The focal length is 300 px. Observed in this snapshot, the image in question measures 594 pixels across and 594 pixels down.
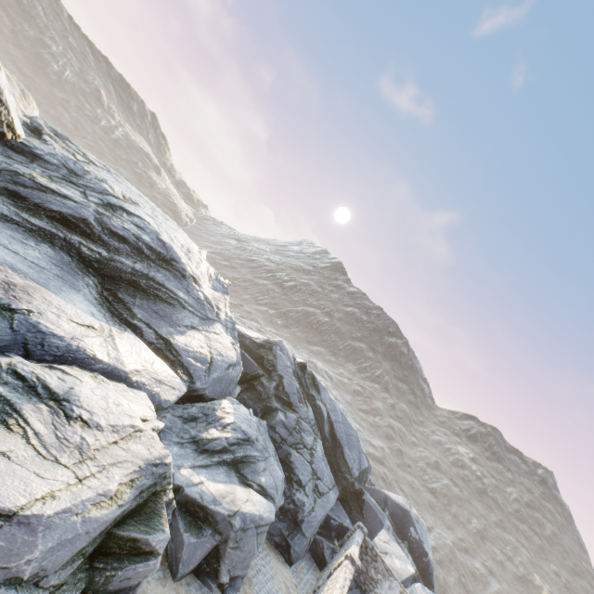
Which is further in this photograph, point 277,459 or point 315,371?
point 315,371

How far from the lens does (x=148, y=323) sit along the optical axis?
1223cm

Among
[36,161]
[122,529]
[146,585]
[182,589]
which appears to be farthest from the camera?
[36,161]

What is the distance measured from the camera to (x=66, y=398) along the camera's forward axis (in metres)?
6.33

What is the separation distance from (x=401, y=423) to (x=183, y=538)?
77.8 m

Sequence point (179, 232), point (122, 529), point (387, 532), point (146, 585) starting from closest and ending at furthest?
point (122, 529) → point (146, 585) → point (179, 232) → point (387, 532)

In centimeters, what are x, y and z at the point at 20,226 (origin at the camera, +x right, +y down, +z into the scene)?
(-927, -235, 997)

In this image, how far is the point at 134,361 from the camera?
32.1 ft

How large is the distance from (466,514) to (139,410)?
73064 millimetres

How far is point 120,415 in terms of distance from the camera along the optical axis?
22.9ft

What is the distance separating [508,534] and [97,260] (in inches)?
3584

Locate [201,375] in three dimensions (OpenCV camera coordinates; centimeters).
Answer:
(-406, 334, 1266)

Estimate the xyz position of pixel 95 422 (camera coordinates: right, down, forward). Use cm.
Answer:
(-431, 268, 634)

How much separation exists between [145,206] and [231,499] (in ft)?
51.0

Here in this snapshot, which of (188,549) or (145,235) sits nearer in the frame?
(188,549)

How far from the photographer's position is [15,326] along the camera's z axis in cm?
721

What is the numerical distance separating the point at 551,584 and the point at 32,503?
94198mm

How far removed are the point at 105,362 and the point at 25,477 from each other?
422cm

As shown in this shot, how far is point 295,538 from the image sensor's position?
15.1 metres

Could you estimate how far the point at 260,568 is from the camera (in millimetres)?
12688

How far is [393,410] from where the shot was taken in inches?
3073

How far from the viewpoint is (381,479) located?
145 feet

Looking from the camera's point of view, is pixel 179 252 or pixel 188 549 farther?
pixel 179 252
